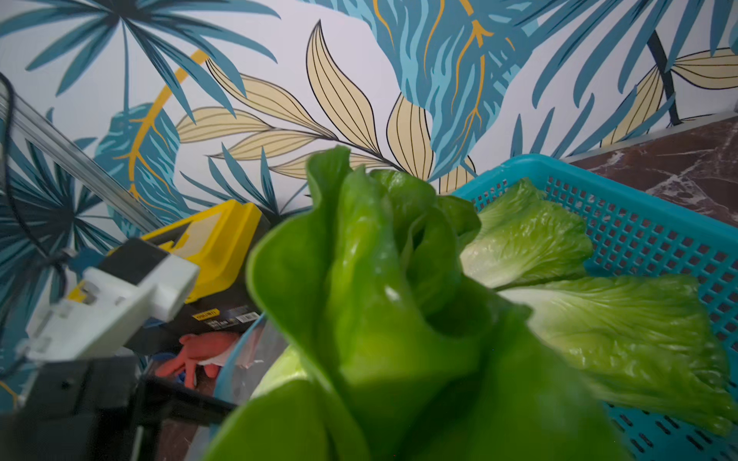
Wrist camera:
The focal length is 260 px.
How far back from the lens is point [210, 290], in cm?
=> 38.2
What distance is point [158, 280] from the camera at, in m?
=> 0.159
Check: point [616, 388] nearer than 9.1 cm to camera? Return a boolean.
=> False
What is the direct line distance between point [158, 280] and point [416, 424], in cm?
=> 16.9
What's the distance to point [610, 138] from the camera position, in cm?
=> 48.4
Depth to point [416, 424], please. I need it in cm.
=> 6.5
